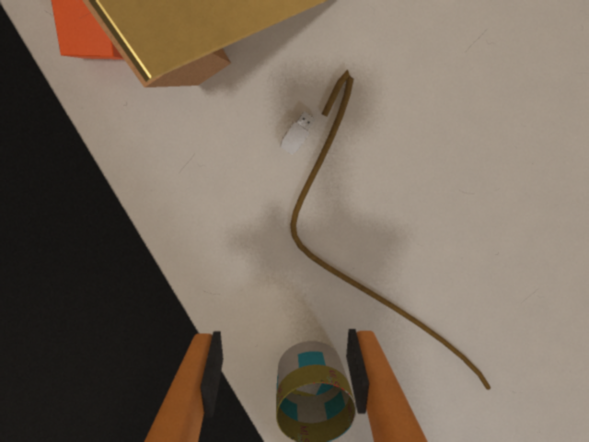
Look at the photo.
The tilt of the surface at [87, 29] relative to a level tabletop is 0°.
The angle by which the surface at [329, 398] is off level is 86°.
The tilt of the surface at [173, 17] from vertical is 36°.
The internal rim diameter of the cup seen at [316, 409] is 7.6 centimetres.
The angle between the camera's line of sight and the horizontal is 70°.
